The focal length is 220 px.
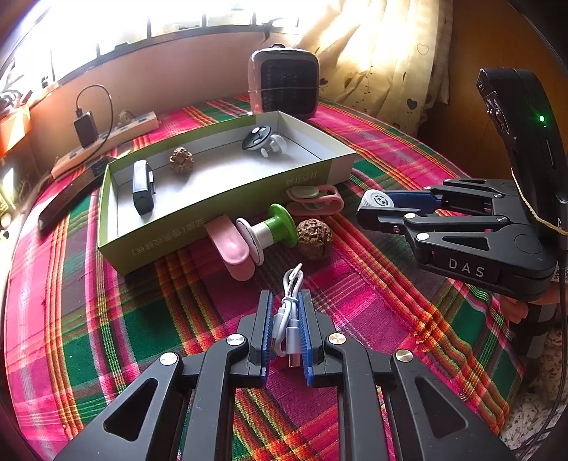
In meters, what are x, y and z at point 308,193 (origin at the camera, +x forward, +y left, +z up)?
(0.170, -0.019, 0.038)

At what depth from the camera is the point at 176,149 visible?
225mm

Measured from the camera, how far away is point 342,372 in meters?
0.061

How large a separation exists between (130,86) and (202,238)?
1.659 feet

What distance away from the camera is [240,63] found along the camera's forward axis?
0.429m

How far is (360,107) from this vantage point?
639mm

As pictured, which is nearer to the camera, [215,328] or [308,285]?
[215,328]

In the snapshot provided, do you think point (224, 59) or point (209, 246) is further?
point (224, 59)

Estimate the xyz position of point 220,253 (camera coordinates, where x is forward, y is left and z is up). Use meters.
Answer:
(0.130, 0.039, -0.008)

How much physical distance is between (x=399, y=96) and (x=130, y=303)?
3.155ft

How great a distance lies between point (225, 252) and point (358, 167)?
0.198 m

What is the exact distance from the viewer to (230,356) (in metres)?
0.067

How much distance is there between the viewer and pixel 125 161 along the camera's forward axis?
0.632 feet

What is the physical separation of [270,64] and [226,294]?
1.038 feet

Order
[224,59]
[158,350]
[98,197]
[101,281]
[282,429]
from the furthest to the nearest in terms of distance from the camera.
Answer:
[224,59] > [98,197] > [101,281] > [158,350] > [282,429]

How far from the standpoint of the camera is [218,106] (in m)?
0.412

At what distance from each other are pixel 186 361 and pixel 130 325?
0.084 m

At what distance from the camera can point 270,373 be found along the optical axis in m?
0.105

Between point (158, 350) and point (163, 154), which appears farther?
point (163, 154)

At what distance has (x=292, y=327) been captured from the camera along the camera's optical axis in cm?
10.3

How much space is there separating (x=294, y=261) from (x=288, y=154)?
15.4 centimetres

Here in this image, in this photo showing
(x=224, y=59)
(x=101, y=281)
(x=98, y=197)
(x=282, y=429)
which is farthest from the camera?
(x=224, y=59)

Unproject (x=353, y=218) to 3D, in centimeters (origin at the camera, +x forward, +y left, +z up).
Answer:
(18.8, -6.2, 2.0)
